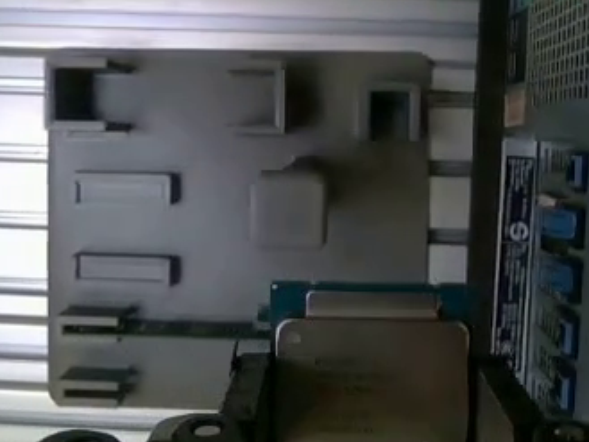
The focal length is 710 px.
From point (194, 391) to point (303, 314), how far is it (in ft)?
0.91

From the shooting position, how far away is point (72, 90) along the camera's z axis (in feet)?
1.27

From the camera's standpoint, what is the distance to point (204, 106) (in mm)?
401

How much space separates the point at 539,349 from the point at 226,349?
0.569 feet

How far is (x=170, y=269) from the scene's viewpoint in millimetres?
405

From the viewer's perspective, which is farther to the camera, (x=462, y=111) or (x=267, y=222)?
(x=462, y=111)

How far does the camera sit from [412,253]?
1.327 feet

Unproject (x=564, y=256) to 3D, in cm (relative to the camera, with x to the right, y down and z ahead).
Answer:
(10.4, 1.4, 26.9)

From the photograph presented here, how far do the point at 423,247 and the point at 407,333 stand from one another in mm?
250

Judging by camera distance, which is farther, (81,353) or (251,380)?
(81,353)

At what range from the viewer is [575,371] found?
258mm

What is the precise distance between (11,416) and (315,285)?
1.119ft

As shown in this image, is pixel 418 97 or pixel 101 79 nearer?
pixel 418 97

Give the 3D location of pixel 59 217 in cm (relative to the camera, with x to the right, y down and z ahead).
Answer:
(-13.5, -0.3, 41.3)

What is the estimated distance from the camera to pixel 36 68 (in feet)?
1.35

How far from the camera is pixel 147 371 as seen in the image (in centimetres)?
42.2

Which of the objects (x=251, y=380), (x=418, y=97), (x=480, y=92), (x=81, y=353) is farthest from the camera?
(x=81, y=353)

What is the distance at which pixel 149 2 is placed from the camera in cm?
40.2

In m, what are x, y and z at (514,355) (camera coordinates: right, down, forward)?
(0.121, 0.074, 0.393)

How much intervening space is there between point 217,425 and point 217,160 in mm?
291

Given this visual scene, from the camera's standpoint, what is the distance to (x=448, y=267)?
1.344ft

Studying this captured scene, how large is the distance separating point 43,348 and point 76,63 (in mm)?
174

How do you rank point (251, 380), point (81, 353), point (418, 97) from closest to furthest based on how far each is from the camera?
point (251, 380) → point (418, 97) → point (81, 353)
